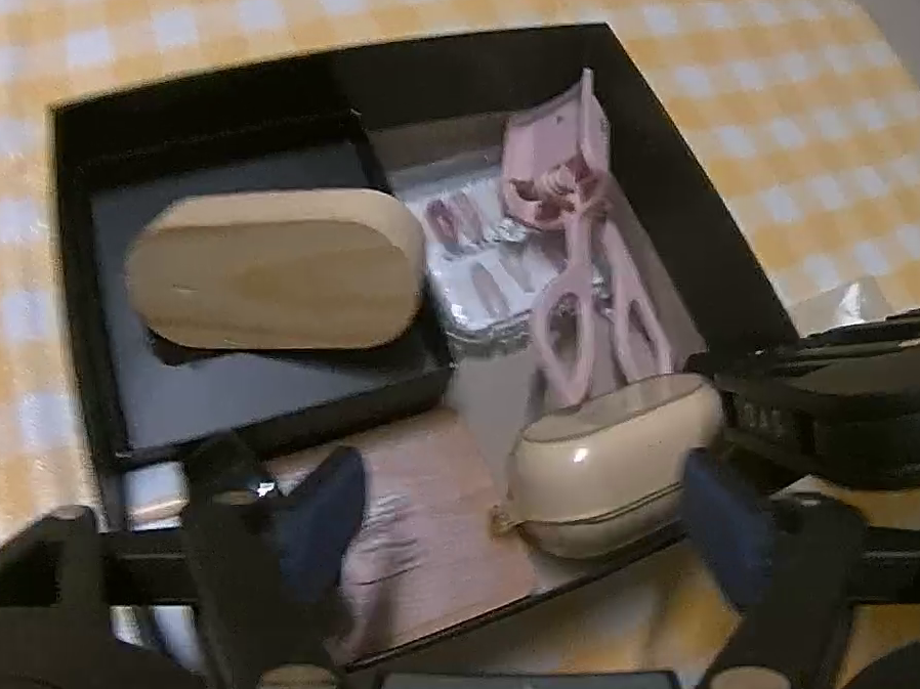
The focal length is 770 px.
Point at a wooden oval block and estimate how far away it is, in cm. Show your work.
Position in the image: (273, 270)
Endpoints: (273, 190), (275, 351)
Span in pixels = √((275 - 273)² + (351 - 190)²) = 161 px
True span ≈ 4.5 cm
Depth = focal length · true span / span in pixels = 770 · 4.5 / 161 = 21.5 cm
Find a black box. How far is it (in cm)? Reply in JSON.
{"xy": [692, 163], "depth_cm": 24.4}
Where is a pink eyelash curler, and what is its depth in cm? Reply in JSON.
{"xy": [579, 254], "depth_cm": 28.2}
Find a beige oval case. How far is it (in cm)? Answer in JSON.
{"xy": [611, 474], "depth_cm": 20.6}
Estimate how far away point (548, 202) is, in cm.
27.2
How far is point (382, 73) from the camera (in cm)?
24.8
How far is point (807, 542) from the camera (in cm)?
8.8
